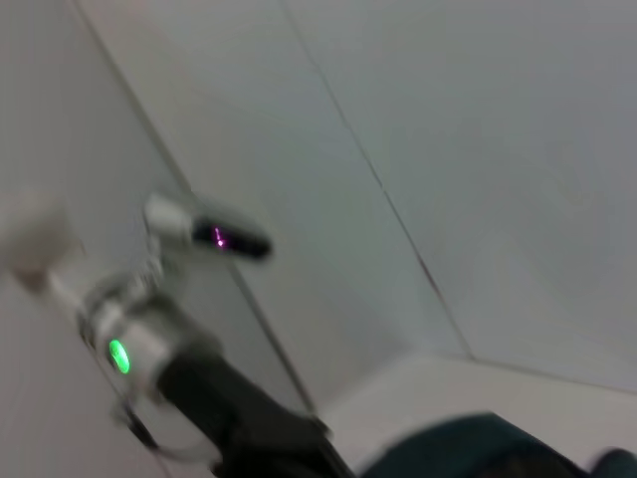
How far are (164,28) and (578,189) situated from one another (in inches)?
29.66

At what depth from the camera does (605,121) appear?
1.408 ft

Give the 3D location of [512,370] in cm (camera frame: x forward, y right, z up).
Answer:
(65.2, 20.1, -14.0)

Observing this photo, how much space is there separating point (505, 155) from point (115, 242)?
999 mm

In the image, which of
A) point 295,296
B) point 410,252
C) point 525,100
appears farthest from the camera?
point 295,296

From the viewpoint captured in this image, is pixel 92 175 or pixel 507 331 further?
pixel 92 175

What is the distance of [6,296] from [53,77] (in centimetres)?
46.2

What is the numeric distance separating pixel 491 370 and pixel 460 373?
43 millimetres

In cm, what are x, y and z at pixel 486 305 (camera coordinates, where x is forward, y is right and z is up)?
(64.6, 17.2, -6.9)

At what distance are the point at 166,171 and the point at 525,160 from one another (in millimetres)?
976

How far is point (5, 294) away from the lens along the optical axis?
4.115 ft

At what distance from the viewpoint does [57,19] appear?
125.3 centimetres

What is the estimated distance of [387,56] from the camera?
1.911 ft

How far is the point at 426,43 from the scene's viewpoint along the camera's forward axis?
53.3 cm

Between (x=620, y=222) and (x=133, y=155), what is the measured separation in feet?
3.527

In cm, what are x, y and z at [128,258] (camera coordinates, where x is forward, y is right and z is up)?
(132.1, -42.8, -3.8)

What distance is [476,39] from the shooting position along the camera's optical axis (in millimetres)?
486

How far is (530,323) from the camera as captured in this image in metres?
0.601

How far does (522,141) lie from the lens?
1.634 ft

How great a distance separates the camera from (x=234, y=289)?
4.582ft

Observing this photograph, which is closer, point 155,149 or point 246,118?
point 246,118

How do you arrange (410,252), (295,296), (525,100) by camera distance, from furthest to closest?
(295,296) → (410,252) → (525,100)

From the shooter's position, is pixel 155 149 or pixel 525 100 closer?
pixel 525 100
